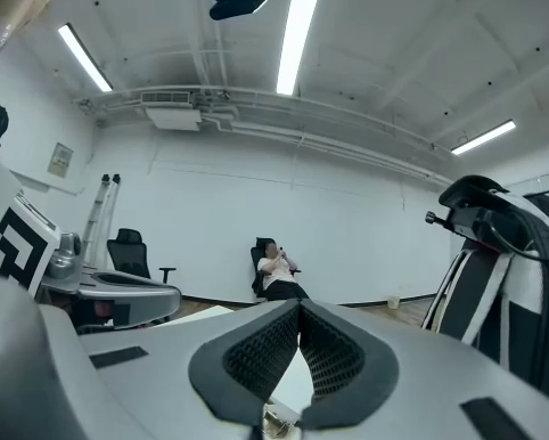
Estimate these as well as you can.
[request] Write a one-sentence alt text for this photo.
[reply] Wide-angle view past a robot gripper of a white-walled room where someone leans back in an office chair.
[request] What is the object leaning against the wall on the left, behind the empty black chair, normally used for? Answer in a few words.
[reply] Climbing to reach high places
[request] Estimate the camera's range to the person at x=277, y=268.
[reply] The person at x=277, y=268 sits about 2.34 m away.
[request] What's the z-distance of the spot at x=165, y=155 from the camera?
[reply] The spot at x=165, y=155 sits about 2.76 m away.
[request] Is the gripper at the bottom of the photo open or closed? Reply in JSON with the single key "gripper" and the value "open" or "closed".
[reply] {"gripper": "closed"}
